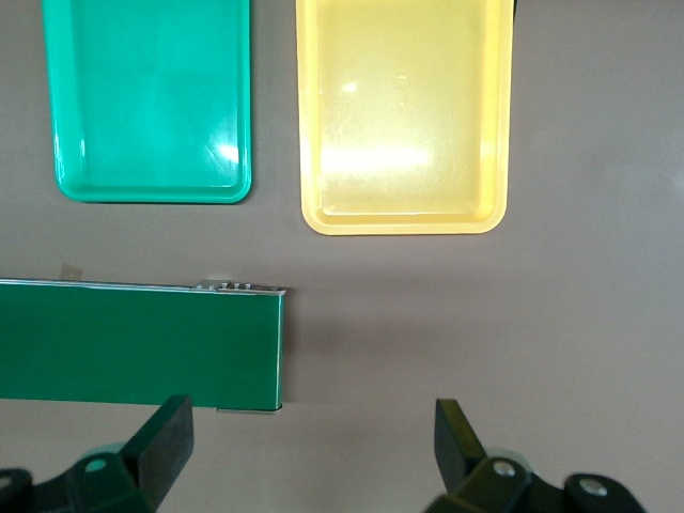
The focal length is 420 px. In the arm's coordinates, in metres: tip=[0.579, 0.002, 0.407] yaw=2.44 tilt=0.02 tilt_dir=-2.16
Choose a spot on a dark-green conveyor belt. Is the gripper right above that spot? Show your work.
Dark-green conveyor belt: at (128, 342)
Where the gripper would land: (334, 273)
Error right in the picture ≈ -0.255 m
Error up in the picture ≈ -0.074 m
Picture right, in the arm's axes = (cos(yaw), sin(yaw)) = (cos(2.44), sin(2.44)) = (-0.764, 0.645)
Picture up, in the arm's axes = (-sin(yaw), cos(yaw)) = (-0.645, -0.764)
Move = error right · picture right + error up · picture up = -0.255 · (-0.764, 0.645) + (-0.074) · (-0.645, -0.764) = (0.243, -0.108) m
Goal = tip + move = (0.579, 0.002) + (0.243, -0.108) = (0.822, -0.106) m
Length of the move = √(0.243² + (-0.108)²) = 0.266 m
Lined up (within 0.02 m)? 0.266 ≥ 0.02, so no
